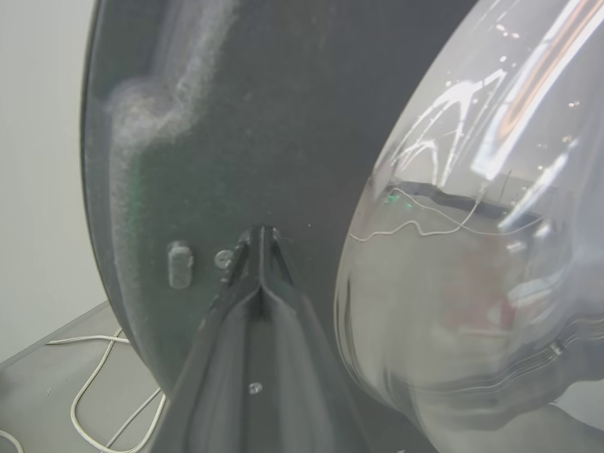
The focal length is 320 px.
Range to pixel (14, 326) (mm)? 549 millimetres
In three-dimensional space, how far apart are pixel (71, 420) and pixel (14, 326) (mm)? 212 millimetres
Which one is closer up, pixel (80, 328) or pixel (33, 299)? Pixel (33, 299)
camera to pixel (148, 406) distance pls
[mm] 599 millimetres
